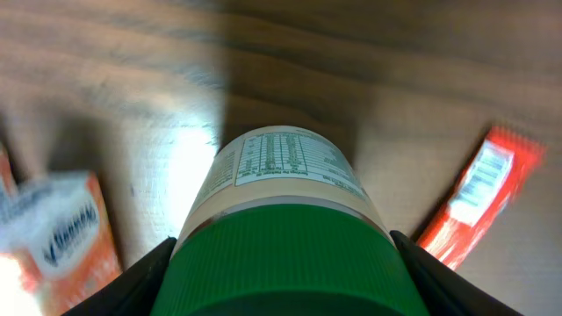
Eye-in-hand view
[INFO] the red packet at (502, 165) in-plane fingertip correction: right by 3.9 inches, up by 0.6 inches
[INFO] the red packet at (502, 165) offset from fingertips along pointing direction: 1.6 inches
